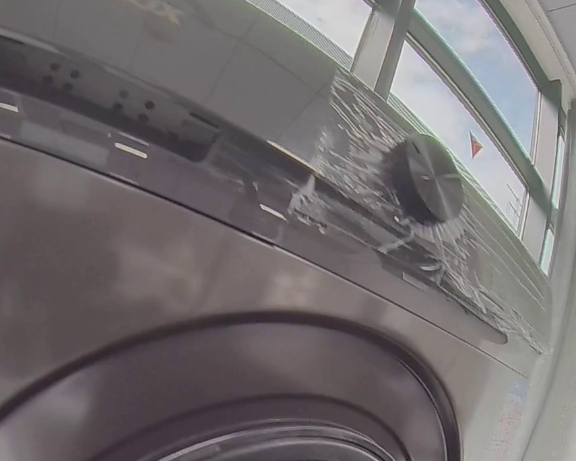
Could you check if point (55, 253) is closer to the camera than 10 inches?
Yes.

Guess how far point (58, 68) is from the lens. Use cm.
13.5 centimetres.

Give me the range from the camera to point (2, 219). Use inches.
4.8 inches.

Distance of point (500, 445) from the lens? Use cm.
31.9 centimetres.

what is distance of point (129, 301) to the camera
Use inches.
5.8 inches.

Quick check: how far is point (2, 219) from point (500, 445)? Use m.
0.489 metres.

